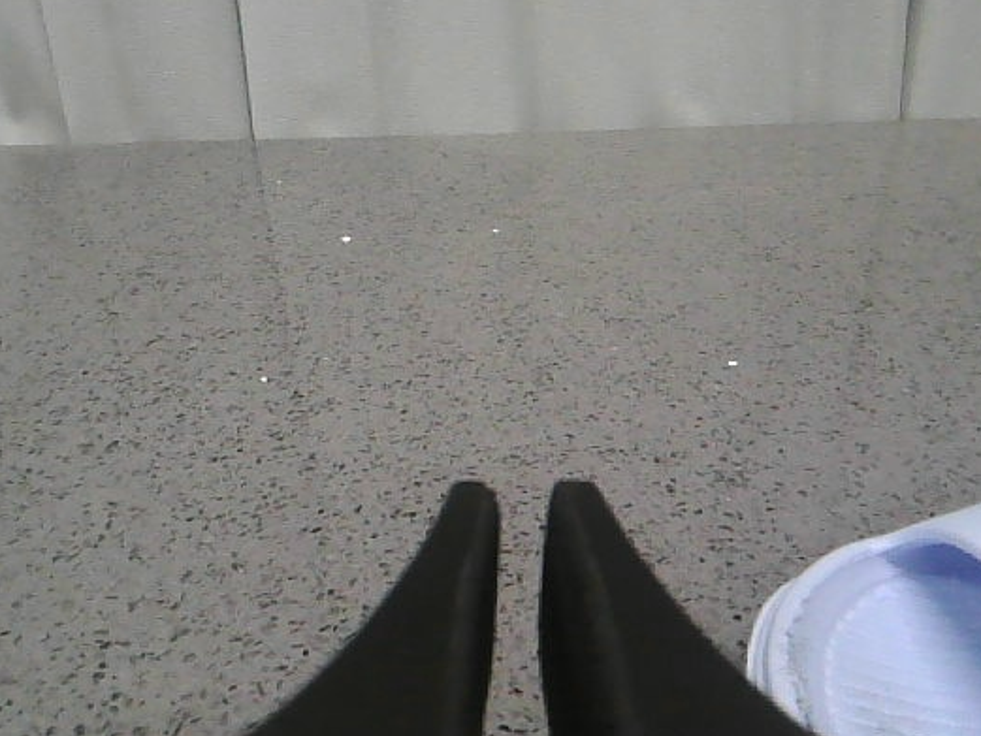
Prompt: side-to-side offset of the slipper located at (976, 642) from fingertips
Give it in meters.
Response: About 0.092 m right, I think.

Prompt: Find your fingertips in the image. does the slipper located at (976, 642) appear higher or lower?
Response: In the image, the slipper located at (976, 642) appears lower than the fingertips.

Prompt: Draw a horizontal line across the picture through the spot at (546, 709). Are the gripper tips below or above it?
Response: In the picture, the gripper tips are above the spot at (546, 709).

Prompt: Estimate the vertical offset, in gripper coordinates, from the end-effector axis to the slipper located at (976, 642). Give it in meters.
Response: You'd move 0.062 m down.

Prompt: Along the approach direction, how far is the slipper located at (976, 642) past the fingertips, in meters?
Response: 0.053 m or so.

